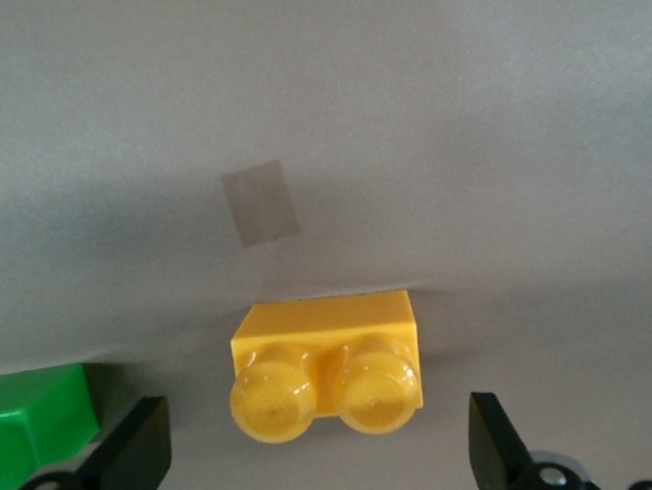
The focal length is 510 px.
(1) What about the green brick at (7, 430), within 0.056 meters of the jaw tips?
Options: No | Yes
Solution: No
